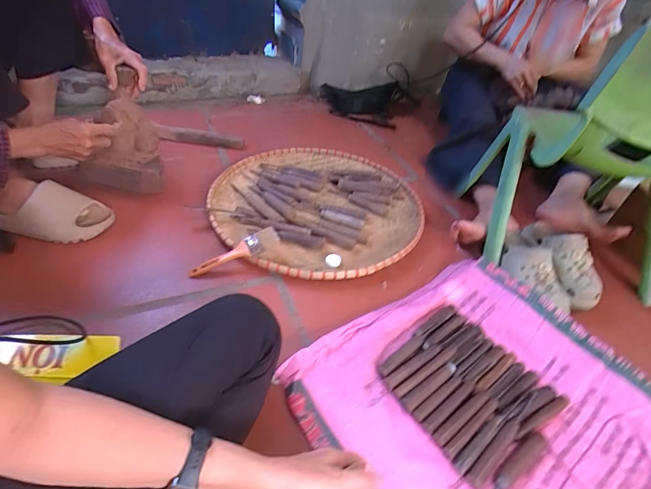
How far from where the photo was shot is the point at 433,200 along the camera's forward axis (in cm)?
102.9

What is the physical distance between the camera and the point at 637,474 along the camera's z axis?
20.40 inches

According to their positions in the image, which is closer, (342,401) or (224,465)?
(224,465)

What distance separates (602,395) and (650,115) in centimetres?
46.6

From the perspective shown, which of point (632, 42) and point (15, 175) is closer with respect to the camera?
point (632, 42)

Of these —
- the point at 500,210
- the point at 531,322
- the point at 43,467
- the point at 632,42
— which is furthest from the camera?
the point at 500,210

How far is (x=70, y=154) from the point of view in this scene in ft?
2.271

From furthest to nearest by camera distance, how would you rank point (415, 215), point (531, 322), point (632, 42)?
point (415, 215)
point (531, 322)
point (632, 42)

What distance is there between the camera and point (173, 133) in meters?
1.041

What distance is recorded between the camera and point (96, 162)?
2.628ft

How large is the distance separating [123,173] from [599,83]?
0.916 m

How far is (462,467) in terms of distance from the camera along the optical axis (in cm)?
49.8

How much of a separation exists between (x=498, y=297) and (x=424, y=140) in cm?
77.3

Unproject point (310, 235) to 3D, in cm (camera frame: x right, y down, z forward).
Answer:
(-3.3, -2.0, 79.9)

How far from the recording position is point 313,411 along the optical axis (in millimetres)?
535

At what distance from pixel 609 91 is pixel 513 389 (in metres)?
0.497

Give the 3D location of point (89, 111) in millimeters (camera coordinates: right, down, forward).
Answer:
(-714, -403, 1109)

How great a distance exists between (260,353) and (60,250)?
52.4 cm

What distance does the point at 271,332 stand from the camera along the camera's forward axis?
1.542 feet

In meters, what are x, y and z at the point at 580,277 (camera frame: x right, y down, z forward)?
(0.511, 0.066, 0.736)

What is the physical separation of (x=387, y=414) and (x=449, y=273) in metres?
0.338

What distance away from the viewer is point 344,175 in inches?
39.40

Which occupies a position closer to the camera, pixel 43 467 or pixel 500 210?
pixel 43 467
